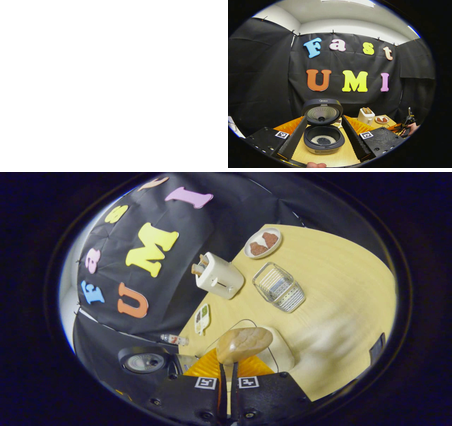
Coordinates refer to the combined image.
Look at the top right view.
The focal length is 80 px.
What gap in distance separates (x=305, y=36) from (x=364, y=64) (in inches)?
38.34

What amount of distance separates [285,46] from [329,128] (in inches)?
43.16

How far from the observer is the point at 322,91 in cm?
88.1

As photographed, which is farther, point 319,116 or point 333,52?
point 333,52

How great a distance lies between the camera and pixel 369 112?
630 mm

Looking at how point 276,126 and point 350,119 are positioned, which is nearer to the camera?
point 350,119

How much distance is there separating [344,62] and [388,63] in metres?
0.69

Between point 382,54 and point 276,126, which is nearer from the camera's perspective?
point 276,126

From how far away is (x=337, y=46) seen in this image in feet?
2.89

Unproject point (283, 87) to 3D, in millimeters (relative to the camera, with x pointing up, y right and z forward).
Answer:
(-42, -671, 704)

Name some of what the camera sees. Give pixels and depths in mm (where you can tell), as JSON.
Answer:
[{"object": "small plate", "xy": [382, 119], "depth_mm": 681}, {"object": "white toaster", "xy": [366, 116], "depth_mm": 566}, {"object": "wooden table", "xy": [341, 156]}, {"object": "rice cooker", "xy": [324, 139], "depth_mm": 357}]

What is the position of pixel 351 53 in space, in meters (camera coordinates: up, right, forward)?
(0.441, 0.164, 0.900)

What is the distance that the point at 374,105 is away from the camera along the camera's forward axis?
89.8 cm

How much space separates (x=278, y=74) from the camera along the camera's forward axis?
628 millimetres

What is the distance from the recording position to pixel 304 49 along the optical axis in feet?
2.73

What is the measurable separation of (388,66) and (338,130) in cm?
106.3

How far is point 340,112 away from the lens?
375 millimetres

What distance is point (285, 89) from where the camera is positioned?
73.9cm
